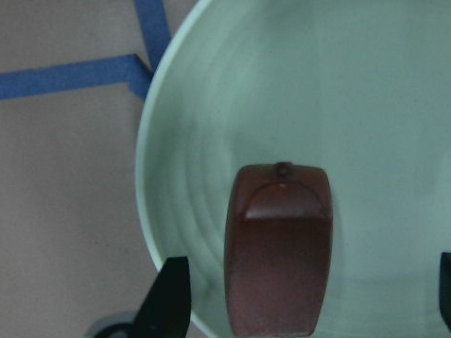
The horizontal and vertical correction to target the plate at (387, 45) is twenty-eight millimetres to the right and eighty-two millimetres up.
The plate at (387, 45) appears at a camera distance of one hundred sixty-one millimetres.
